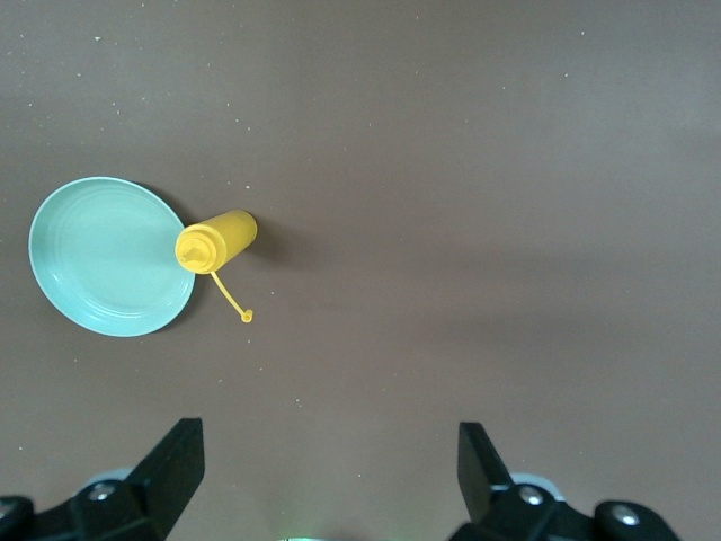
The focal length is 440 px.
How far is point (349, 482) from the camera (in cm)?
64.0
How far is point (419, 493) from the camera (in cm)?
64.5
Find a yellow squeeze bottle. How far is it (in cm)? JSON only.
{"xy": [206, 245], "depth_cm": 39.1}
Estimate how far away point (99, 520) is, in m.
0.096
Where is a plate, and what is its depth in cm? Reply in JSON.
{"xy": [104, 233], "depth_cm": 53.3}
